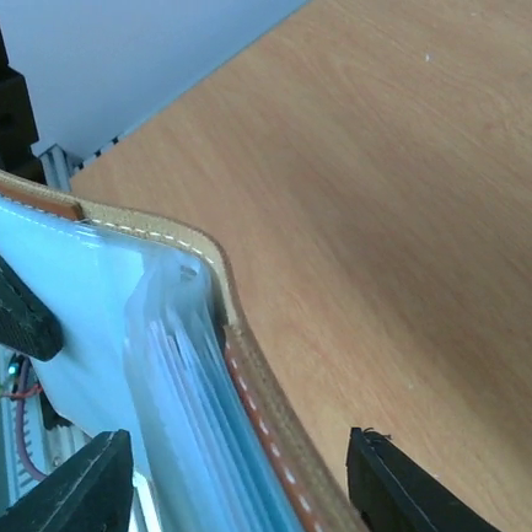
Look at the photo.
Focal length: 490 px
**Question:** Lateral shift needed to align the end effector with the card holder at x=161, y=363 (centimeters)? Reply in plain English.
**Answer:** Relative to the jaws, the side-to-side position of the card holder at x=161, y=363 is 1.2 centimeters left.

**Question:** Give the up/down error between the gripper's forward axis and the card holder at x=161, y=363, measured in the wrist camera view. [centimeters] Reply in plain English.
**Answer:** From the hand camera's perspective, the card holder at x=161, y=363 is offset from the gripper centerline by 3.0 centimeters up.

